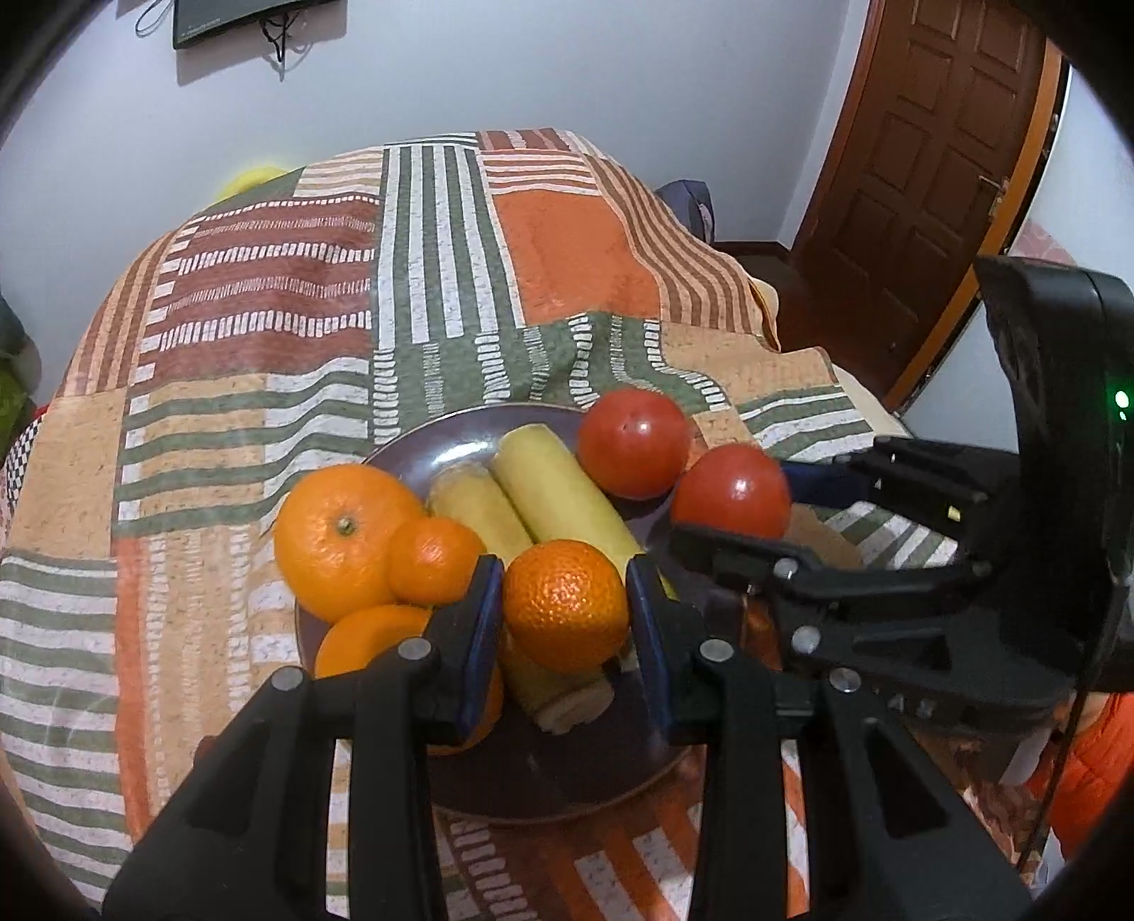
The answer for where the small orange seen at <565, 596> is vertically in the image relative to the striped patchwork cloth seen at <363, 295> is down.
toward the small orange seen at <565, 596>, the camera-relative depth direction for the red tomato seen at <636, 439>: closer
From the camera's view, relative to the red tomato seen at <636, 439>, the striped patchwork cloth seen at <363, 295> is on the left.
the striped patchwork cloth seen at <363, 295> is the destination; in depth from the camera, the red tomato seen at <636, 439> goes farther
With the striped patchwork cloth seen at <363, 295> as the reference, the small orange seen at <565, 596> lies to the right in the picture.
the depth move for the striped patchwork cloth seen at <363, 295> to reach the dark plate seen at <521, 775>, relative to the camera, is closer
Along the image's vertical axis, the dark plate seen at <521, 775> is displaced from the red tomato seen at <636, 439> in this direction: down.
